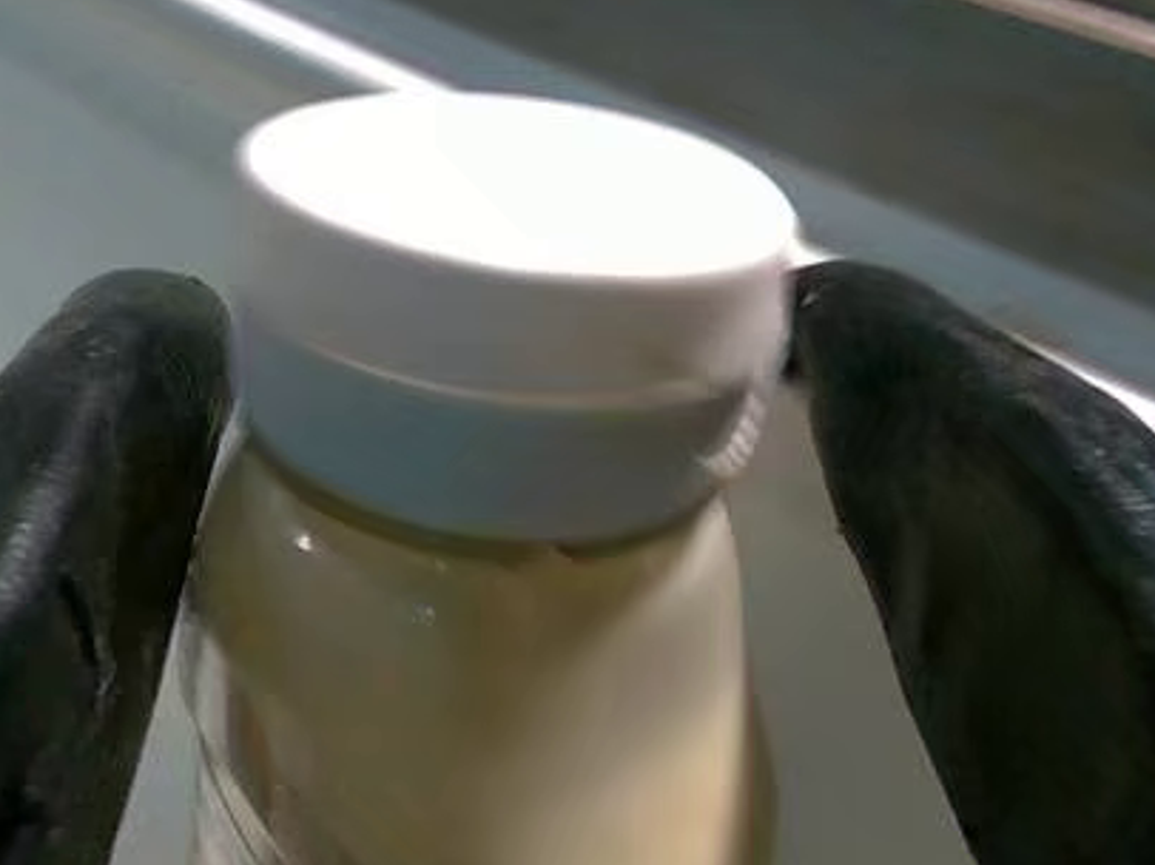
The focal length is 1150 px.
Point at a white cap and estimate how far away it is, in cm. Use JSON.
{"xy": [513, 305], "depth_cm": 7.0}
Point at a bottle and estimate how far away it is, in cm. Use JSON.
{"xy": [470, 684], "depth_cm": 7.5}
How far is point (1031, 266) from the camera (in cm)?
13.2
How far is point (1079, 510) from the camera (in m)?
0.065
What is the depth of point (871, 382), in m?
0.082
